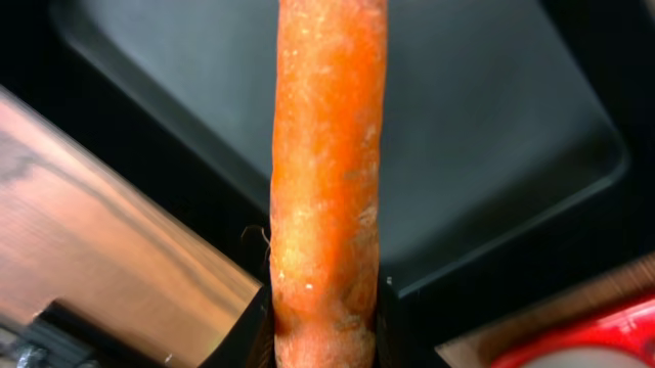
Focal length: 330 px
Looking at this photo, what's the depth of the black tray at x=491, y=112?
1) 33 cm
2) 16 cm
2
Depth reading at the point at x=227, y=300?
1) 24 cm
2) 86 cm
3) 46 cm
1
The point at x=288, y=353 — depth?
1) 8 cm
2) 13 cm
1
Compute the depth of the point at x=328, y=111 in camera coordinates.
1) 7 cm
2) 11 cm
3) 18 cm
1
